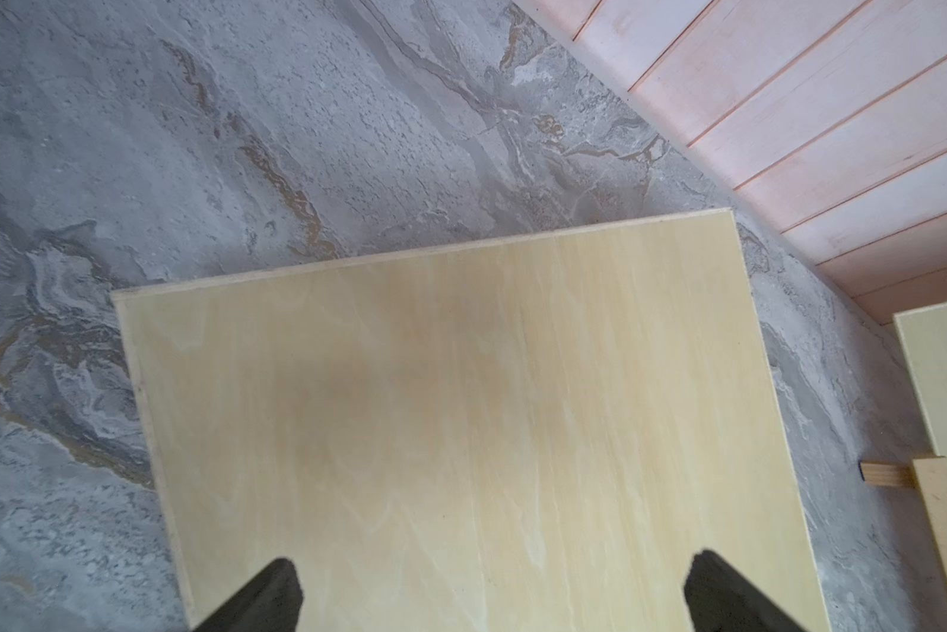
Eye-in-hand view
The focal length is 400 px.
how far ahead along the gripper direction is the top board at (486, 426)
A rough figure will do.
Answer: 8 centimeters or so.
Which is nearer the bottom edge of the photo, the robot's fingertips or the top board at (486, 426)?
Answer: The robot's fingertips are closer to the bottom edge than the top board at (486, 426).
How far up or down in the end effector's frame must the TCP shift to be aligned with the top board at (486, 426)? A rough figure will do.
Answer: Move 2 centimeters down.
